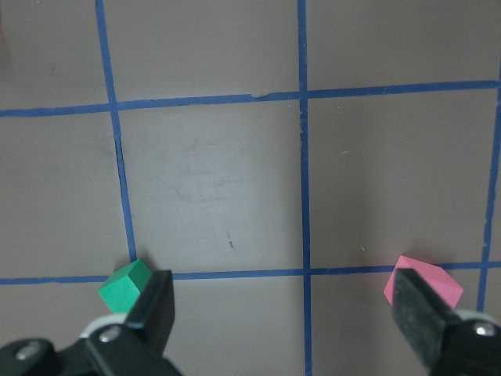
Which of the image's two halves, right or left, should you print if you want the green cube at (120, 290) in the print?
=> left
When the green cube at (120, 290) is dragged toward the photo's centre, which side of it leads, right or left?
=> right
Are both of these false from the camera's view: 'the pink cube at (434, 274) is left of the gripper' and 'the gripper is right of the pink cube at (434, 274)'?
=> yes
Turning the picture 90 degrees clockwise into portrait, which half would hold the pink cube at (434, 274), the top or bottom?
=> bottom
